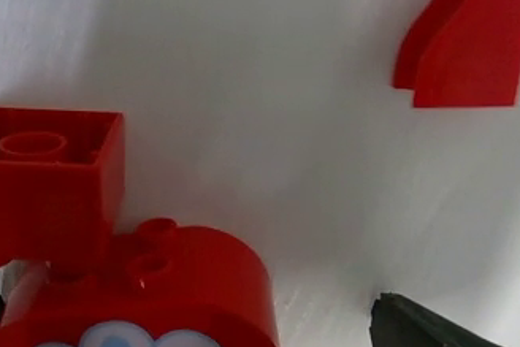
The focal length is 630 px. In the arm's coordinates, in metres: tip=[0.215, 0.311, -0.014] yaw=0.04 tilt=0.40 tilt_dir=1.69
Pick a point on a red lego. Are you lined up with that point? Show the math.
Red lego: at (462, 49)
Going straight down, the gripper lands at: (185, 310)
Error right in the image ≈ 0.050 m
Error up in the image ≈ 0.064 m
Image right, in the arm's axes = (cos(yaw), sin(yaw)) = (cos(0.04), sin(0.04)) = (0.999, 0.040)
Image up, in the arm's axes = (-sin(yaw), cos(yaw)) = (-0.040, 0.999)
Move = error right × image right + error up × image up = 0.050 × (0.999, 0.040) + 0.064 × (-0.040, 0.999) = (0.047, 0.066) m
Target = tip + move = (0.215, 0.311) + (0.047, 0.066) = (0.262, 0.377) m
Length of the move = √(0.047² + 0.066²) = 0.081 m
Lined up (within 0.02 m)? 0.081 ≥ 0.02, so no
